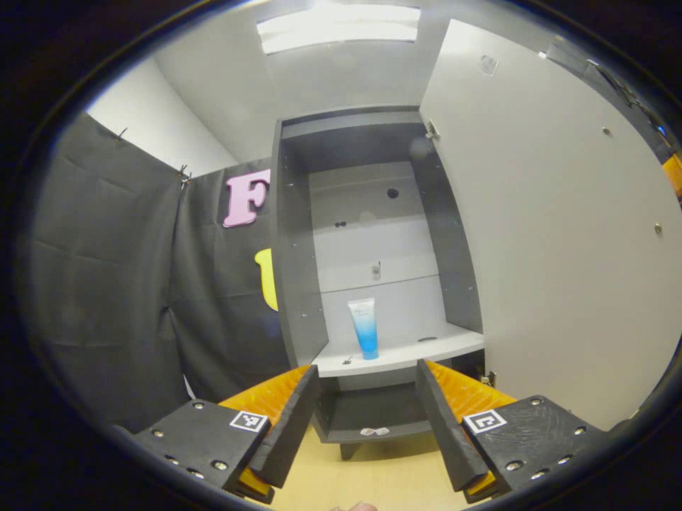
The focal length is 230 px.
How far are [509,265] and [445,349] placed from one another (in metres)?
0.232

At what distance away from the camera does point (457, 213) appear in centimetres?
45.9

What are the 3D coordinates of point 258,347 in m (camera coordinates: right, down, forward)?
(-0.393, 0.480, 0.932)

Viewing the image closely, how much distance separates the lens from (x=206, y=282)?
3.330 ft

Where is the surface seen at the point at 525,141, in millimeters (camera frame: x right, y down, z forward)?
(228, -169, 181)

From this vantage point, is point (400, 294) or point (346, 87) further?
point (346, 87)

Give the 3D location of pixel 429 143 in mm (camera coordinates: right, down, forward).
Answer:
(231, -352, 514)

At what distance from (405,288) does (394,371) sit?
0.312 metres

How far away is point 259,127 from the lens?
87.39 inches

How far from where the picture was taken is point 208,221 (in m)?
1.118

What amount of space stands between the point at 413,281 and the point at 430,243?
158 millimetres

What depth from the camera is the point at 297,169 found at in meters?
0.671

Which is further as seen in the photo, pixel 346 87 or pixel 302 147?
pixel 346 87

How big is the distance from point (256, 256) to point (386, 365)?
2.846 feet

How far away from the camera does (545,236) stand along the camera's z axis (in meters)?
0.192

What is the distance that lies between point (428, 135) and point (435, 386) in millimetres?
616

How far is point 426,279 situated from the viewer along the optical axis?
27.12 inches

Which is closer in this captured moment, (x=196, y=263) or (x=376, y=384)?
(x=376, y=384)

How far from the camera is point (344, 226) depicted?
2.499ft

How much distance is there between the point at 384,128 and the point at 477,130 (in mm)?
332

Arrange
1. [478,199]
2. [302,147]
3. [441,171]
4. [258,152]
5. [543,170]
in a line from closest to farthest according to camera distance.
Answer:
1. [543,170]
2. [478,199]
3. [441,171]
4. [302,147]
5. [258,152]

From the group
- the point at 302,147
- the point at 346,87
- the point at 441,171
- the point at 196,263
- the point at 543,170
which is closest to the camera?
the point at 543,170

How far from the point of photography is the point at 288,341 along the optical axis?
39.7cm
